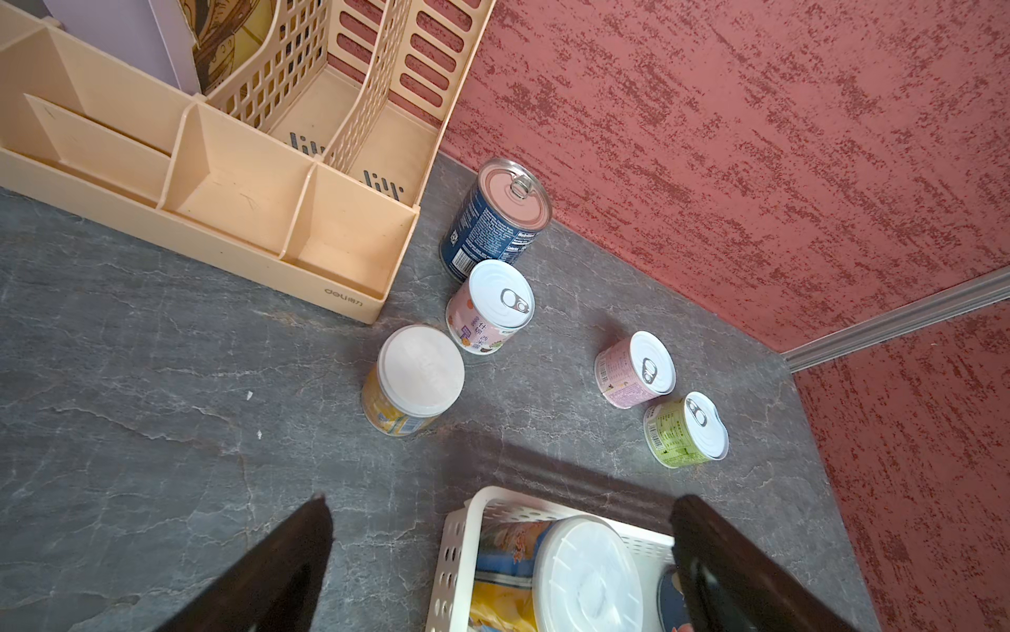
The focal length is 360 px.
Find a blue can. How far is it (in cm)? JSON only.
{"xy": [503, 216], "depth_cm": 33.4}
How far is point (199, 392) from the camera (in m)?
0.253
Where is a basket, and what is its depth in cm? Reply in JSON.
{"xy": [496, 505], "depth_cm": 24.3}
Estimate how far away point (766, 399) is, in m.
0.646
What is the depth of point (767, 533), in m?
0.489
